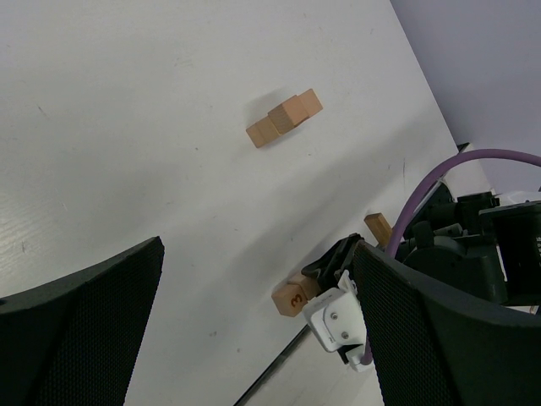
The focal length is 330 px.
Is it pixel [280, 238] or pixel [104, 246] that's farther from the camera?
pixel [280, 238]

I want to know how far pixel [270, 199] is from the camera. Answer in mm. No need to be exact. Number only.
461

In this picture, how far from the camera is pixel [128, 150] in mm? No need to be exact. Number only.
366

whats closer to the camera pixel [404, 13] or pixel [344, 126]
pixel [344, 126]

